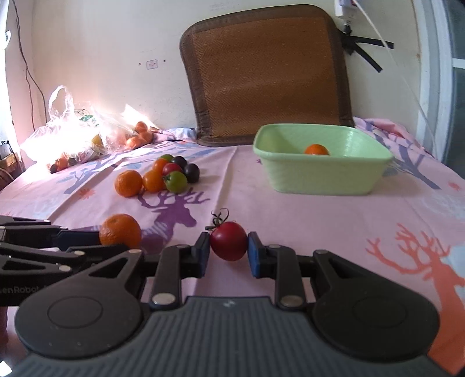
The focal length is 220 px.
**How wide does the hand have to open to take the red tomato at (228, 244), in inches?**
Roughly 0.9 inches

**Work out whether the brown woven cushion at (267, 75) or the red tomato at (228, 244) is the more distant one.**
The brown woven cushion

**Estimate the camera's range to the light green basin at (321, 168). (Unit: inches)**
Roughly 8.4 inches

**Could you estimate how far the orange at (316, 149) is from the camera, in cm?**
Roughly 26.5 centimetres

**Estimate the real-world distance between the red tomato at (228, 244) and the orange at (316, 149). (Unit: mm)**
Roughly 198 millimetres

